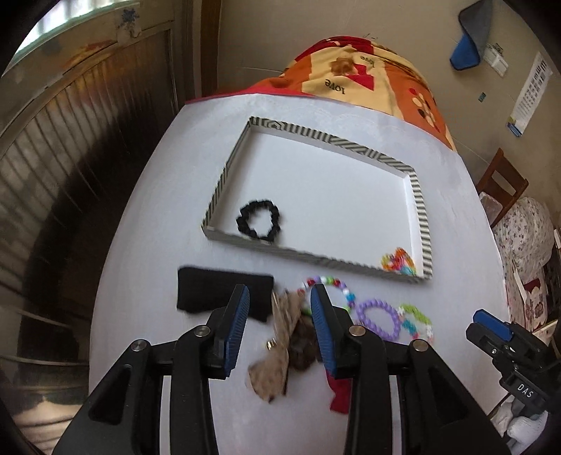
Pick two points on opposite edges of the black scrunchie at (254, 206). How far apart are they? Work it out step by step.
Actual size ≈ 5.7 cm
Edge pixels: (240, 210), (279, 227)
Size in pixels = sqrt((279 - 240)^2 + (227 - 210)^2) = 43 px
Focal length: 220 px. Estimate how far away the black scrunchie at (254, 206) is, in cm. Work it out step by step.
Depth = focal length * actual size / size in pixels = 220 * 5.7 / 43 = 29.2 cm
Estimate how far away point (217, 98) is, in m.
0.38
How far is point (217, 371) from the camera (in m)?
0.06
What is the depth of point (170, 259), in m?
0.25
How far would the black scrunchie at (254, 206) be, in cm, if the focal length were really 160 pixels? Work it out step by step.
Depth = focal length * actual size / size in pixels = 160 * 5.7 / 43 = 21.2 cm
